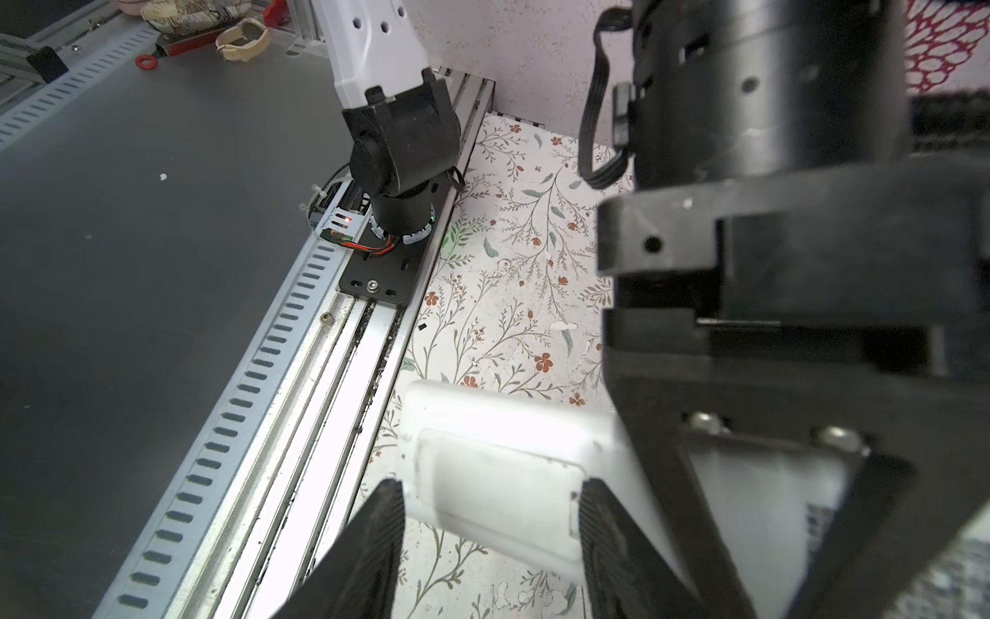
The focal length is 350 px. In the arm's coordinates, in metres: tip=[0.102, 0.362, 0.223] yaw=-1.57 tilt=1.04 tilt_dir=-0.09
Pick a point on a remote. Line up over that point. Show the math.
Remote: at (482, 413)
Where the gripper would land: (479, 503)
Gap right in the picture ≈ 0.000 m
Gap up in the picture ≈ 0.025 m
Picture right, in the arm's axes = (cos(yaw), sin(yaw)) = (cos(-1.57), sin(-1.57)) = (0.001, -1.000)
Picture up, in the arm's axes = (-sin(yaw), cos(yaw)) = (1.000, 0.001)
Move = gap right × picture right + gap up × picture up = 0.000 × (0.001, -1.000) + 0.025 × (1.000, 0.001) = (0.025, 0.000) m
Goal = tip + move = (0.102, 0.362) + (0.025, 0.000) = (0.127, 0.362) m
Length of the move = √(0.025² + 0.000²) = 0.025 m
Lined up to begin with (within 0.02 m)? 0.025 ≥ 0.02, so no
